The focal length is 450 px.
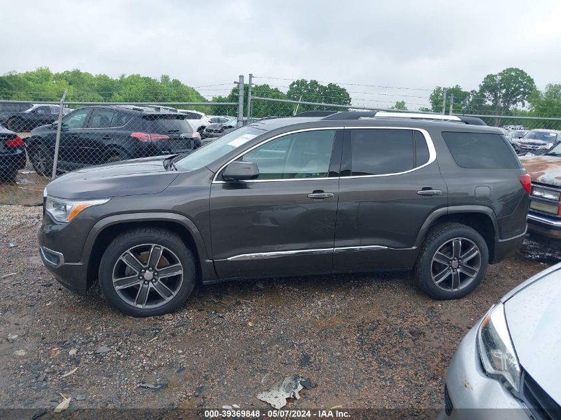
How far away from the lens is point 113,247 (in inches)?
146

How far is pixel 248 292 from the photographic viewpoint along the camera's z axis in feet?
14.5

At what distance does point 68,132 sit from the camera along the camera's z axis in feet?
29.2

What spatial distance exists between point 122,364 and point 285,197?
1.82 m

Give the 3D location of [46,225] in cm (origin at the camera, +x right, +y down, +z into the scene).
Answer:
(-198, 13, 380)

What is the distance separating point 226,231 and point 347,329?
133 cm

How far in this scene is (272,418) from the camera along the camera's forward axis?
2756 millimetres

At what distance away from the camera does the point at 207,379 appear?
3111mm

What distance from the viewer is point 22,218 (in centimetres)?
684

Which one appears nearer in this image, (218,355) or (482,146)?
(218,355)

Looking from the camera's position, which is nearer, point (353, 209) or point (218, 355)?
point (218, 355)

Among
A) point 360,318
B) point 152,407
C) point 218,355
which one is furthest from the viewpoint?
point 360,318

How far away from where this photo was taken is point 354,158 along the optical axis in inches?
163

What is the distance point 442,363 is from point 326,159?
194 centimetres

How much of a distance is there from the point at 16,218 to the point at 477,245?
253 inches

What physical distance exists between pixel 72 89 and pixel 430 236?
59.1 meters

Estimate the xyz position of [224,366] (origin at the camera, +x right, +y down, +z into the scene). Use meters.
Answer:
(-0.41, 1.14, 3.26)

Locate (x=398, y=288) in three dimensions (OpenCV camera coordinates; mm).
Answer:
(1218, 812, 4652)

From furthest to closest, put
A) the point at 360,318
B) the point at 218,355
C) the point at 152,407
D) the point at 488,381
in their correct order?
1. the point at 360,318
2. the point at 218,355
3. the point at 152,407
4. the point at 488,381

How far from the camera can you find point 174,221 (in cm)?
375

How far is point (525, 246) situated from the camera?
21.1 feet

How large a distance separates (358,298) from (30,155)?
327 inches

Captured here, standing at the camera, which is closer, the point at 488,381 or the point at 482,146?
the point at 488,381
